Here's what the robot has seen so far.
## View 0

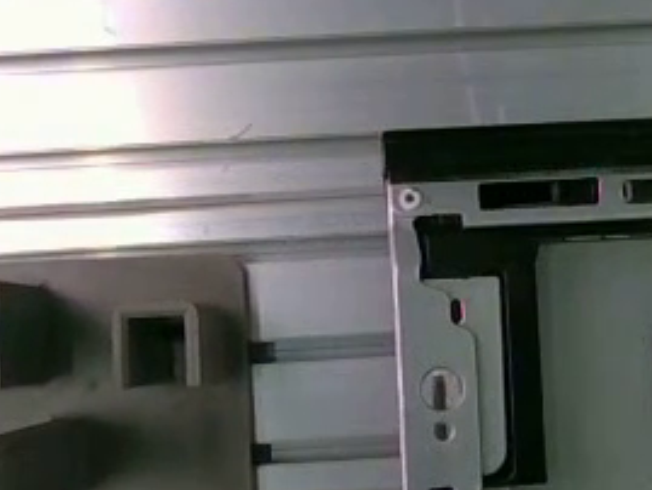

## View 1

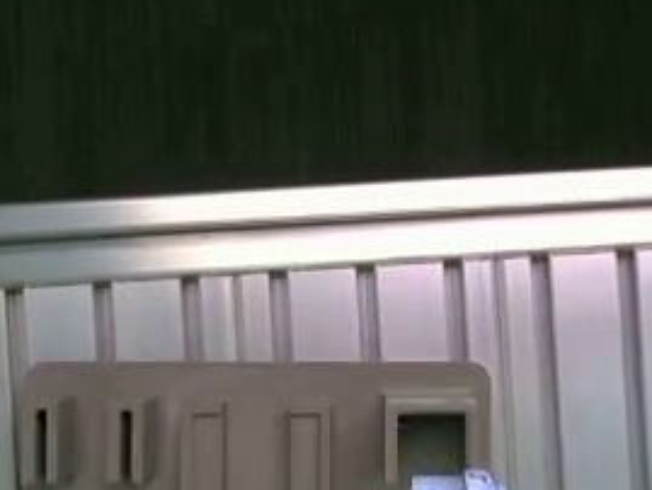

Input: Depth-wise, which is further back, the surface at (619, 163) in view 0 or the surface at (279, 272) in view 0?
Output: the surface at (279, 272) in view 0
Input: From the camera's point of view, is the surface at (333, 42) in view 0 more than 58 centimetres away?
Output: no
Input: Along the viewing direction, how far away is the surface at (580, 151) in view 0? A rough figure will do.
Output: 21 centimetres
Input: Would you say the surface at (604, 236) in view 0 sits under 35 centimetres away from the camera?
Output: yes
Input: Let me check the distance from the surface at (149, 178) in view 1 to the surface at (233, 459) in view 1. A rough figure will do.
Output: 90 centimetres
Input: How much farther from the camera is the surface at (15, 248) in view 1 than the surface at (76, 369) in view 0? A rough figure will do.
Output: 7 centimetres
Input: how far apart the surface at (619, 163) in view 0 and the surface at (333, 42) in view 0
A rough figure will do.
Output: 20 centimetres
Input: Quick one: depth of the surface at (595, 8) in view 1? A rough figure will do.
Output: 127 centimetres
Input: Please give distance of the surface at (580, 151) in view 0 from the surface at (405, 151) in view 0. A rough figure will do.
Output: 4 centimetres
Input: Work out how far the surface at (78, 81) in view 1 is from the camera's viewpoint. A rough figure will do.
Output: 130 centimetres
